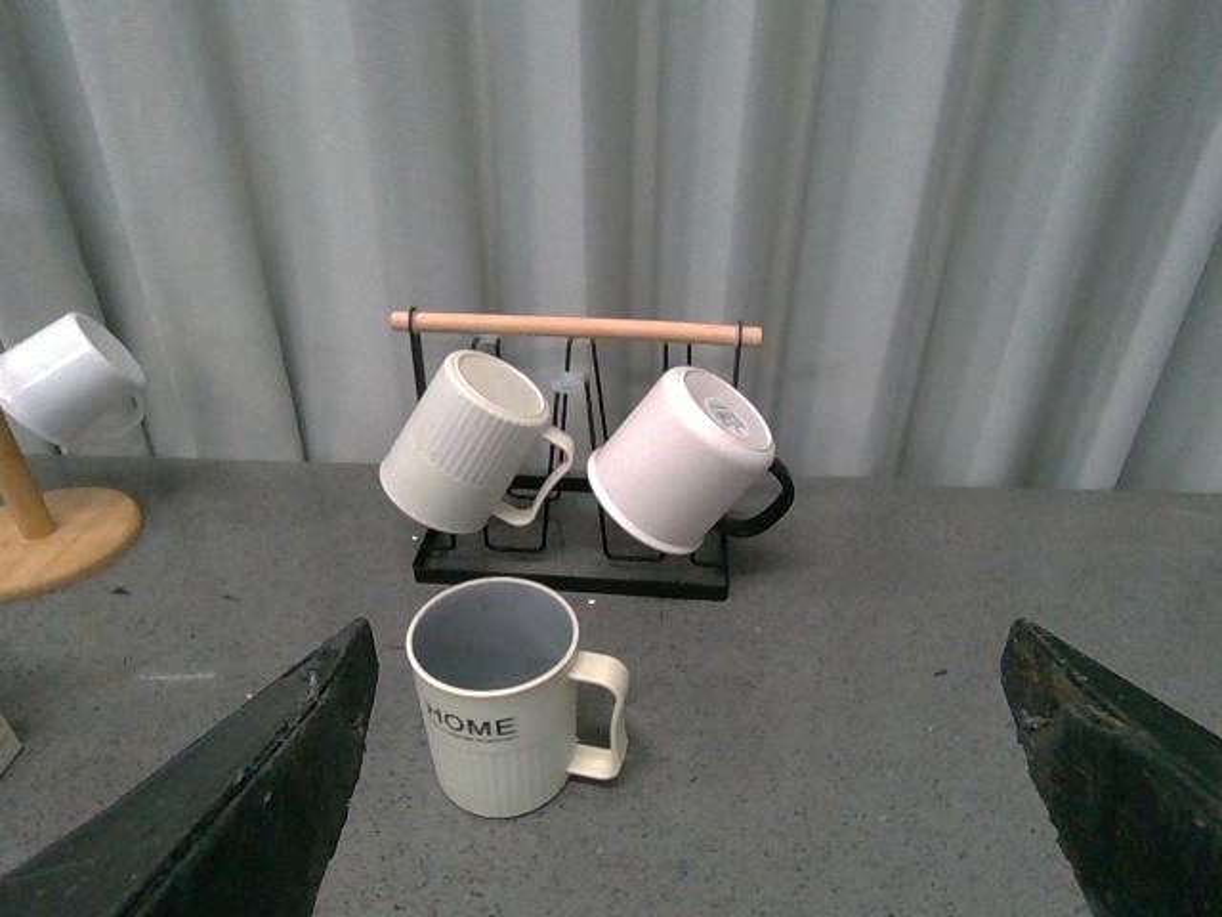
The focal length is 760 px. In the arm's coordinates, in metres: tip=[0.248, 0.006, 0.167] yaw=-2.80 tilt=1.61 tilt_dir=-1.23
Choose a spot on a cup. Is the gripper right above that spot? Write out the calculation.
Cup: pixel (499, 663)
Going straight down, the gripper lands: below the image
Error right in the image ≈ -0.077 m
Error up in the image ≈ 0.256 m
Image right, in the arm's axes = (cos(yaw), sin(yaw)) = (cos(-2.80), sin(-2.80)) = (-0.942, -0.335)
Image up, in the arm's axes = (-sin(yaw), cos(yaw)) = (0.335, -0.942)
Move = error right × image right + error up × image up = -0.077 × (-0.942, -0.335) + 0.256 × (0.335, -0.942) = (0.158, -0.215) m
New position = tip + move = (0.248, 0.006) + (0.158, -0.215) = (0.406, -0.209) m
Distance to move = √(0.158² + (-0.215)²) = 0.267 m
Lined up (within 0.02 m)? 0.267 ≥ 0.02, so no
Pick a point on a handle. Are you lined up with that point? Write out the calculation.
Handle: pixel (600, 669)
Going straight down, the gripper lands: below the image
Error right in the image ≈ -0.018 m
Error up in the image ≈ 0.201 m
Image right, in the arm's axes = (cos(yaw), sin(yaw)) = (cos(-2.80), sin(-2.80)) = (-0.942, -0.335)
Image up, in the arm's axes = (-sin(yaw), cos(yaw)) = (0.335, -0.942)
Move = error right × image right + error up × image up = -0.018 × (-0.942, -0.335) + 0.201 × (0.335, -0.942) = (0.084, -0.183) m
New position = tip + move = (0.248, 0.006) + (0.084, -0.183) = (0.332, -0.177) m
Distance to move = √(0.084² + (-0.183)²) = 0.201 m
Lined up (within 0.02 m)? 0.201 ≥ 0.02, so no
